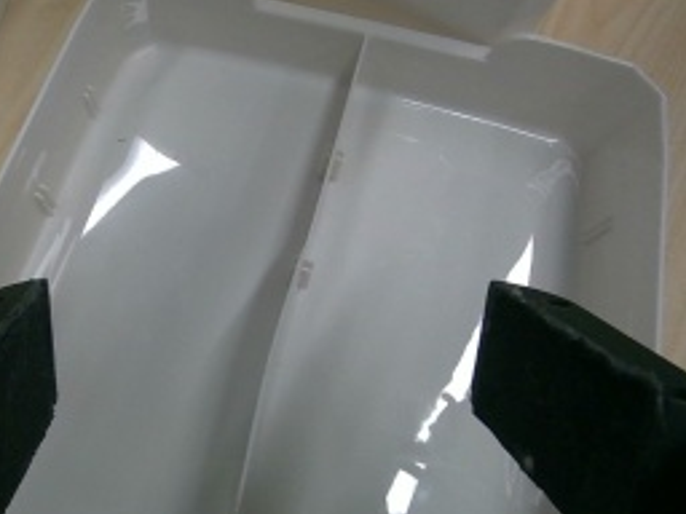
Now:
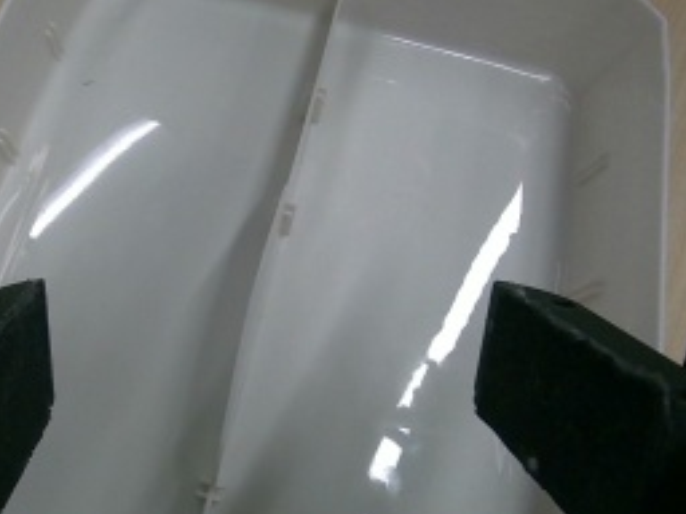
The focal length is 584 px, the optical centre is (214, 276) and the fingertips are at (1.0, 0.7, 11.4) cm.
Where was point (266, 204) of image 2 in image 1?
[287, 257]
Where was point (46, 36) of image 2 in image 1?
[85, 97]
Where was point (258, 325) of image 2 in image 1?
[278, 369]
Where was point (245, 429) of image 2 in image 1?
[264, 468]
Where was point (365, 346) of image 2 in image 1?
[382, 386]
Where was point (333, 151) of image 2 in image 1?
[351, 205]
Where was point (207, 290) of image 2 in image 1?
[230, 337]
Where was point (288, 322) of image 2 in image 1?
[307, 370]
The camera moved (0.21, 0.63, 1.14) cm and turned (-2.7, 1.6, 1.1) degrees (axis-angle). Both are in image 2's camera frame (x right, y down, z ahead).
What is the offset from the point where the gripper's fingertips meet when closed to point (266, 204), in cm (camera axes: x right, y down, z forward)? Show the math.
In image 1: (287, 257)
Lens distortion: small
With the camera's turn undone = (287, 257) rotated by (2.7, -1.6, -1.1) degrees = (270, 228)
Shift in y = 228 − 204 = 24 px
Pixels from centre = 228 − 276 = -48 px
Depth = (focal length × move down − pixels from centre × move ahead) / shift = (584 × 0.63 − (-48) × 1.14) / 24 = (367.92 − (-54.72)) / 24 = 422.64 / 24 = 17.6 cm
Right of the camera = (x − centre x) × depth / focal length = (266 − 214) × 17.6 / 584 = 1.6 cm
Down from the camera = (y − centre y) × depth / focal length = (204 − 276) × 17.6 / 584 = -2.2 cm
From the fingertips = (right, down, depth) − fingertips = (1.6, -2.2, 17.6) − (1.0, 0.7, 11.4) = (0.6, -2.9, 6.2) cm
If I closed now, would that point be between the fingertips? no
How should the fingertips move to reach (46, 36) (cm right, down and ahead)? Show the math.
In image 1: (85, 97)
Lens distortion: small
With the camera's turn undone = (85, 97) rotated by (2.7, -1.6, -1.1) degrees = (62, 68)
Shift in y = 68 − 36 = 32 px
Pixels from centre = 68 − 276 = -208 px
Depth = (focal length × move down − pixels from centre × move ahead) / shift = (584 × 0.63 − (-208) × 1.14) / 32 = (367.92 − (-237.12)) / 32 = 605.04 / 32 = 18.9 cm
Right of the camera = (x − centre x) × depth / focal length = (46 − 214) × 18.9 / 584 = -5.4 cm
Down from the camera = (y − centre y) × depth / focal length = (36 − 276) × 18.9 / 584 = -7.8 cm
From the fingertips = (right, down, depth) − fingertips = (-5.4, -7.8, 18.9) − (1.0, 0.7, 11.4) = (-6.4, -8.5, 7.5) cm
If I closed now, would that point be between the fingertips? no
